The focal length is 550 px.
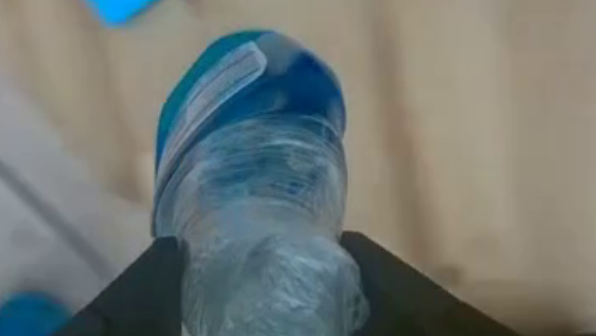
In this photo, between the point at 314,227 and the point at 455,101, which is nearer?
the point at 314,227

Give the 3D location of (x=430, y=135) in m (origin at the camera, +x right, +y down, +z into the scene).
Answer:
(0.066, -0.017, 0.292)

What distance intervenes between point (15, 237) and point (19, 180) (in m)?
0.04

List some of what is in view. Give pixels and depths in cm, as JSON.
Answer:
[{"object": "blue soap bottle", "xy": [250, 128], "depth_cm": 12.2}]

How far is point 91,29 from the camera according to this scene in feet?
0.86

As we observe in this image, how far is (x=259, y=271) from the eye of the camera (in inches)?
3.25

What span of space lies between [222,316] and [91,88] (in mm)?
221

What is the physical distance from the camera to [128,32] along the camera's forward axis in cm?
26.4

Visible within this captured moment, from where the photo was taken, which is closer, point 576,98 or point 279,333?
point 279,333

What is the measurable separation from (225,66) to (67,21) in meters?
0.15

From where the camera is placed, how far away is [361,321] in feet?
0.28

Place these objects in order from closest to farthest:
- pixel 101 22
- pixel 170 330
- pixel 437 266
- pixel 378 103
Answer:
pixel 170 330 → pixel 101 22 → pixel 378 103 → pixel 437 266

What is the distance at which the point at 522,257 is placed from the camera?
1.040ft

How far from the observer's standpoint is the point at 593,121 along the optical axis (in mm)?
297

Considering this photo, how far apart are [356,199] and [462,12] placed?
0.10 meters

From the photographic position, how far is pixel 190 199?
4.25 inches

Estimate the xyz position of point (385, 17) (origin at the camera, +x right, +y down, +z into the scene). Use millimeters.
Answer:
(41, -73, 273)

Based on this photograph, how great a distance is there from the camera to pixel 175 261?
0.291ft
